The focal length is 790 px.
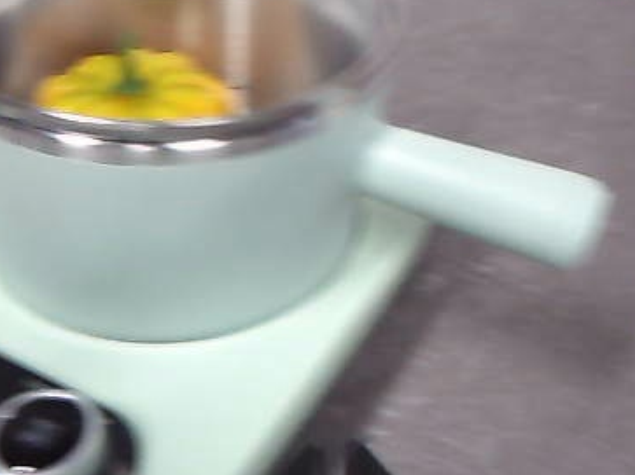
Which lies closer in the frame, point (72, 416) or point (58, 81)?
point (72, 416)

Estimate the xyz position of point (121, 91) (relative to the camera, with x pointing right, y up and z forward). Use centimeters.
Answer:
(-7.5, 5.5, 30.6)

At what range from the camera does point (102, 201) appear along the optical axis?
238mm

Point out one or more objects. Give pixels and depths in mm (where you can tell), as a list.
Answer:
- pumpkin (139,88): 308 mm
- steamer (168,224): 245 mm
- glass lid (168,14)

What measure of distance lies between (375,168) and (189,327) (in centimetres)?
8.6

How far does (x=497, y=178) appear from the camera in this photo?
26.0cm

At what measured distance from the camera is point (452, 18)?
23.70 inches

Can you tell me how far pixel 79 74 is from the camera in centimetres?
31.5

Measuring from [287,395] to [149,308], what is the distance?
0.056 m

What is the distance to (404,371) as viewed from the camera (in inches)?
13.70

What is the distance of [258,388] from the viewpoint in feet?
0.876

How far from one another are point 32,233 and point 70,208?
0.024 meters

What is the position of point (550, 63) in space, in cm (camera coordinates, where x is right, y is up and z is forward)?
(16.3, 12.2, 56.1)

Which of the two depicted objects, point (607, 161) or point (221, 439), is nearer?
point (221, 439)

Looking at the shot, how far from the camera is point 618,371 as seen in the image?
355mm

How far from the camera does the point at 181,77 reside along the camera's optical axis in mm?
316

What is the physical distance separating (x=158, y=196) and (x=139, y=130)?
2.2 cm

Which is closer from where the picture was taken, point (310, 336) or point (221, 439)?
point (221, 439)
